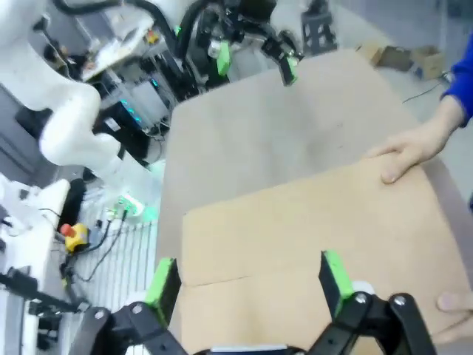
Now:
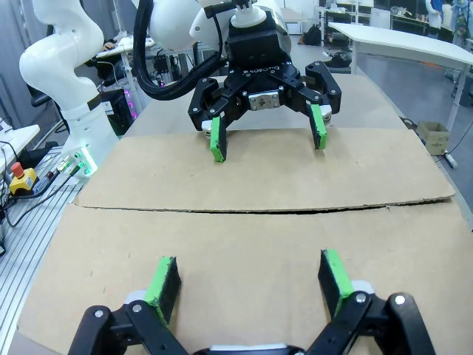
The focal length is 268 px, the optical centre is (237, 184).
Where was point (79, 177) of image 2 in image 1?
[130, 218]
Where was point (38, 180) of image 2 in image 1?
[90, 231]
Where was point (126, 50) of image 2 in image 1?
[110, 65]
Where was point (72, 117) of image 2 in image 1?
[108, 173]
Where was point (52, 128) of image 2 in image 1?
hidden
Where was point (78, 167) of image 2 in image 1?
[126, 210]
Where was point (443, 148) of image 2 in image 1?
[440, 69]
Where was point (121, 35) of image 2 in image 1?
[94, 44]
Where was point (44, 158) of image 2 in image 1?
[83, 206]
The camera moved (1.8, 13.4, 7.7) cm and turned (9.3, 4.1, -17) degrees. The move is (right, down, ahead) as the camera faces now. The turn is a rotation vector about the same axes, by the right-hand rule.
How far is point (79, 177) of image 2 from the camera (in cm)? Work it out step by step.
Same point in image 1: (130, 218)
Lens distortion: too large to triangulate
Depth: about 64.4 cm
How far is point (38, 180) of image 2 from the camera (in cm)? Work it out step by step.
Same point in image 1: (90, 231)
Lens distortion: too large to triangulate
Depth: about 67.2 cm
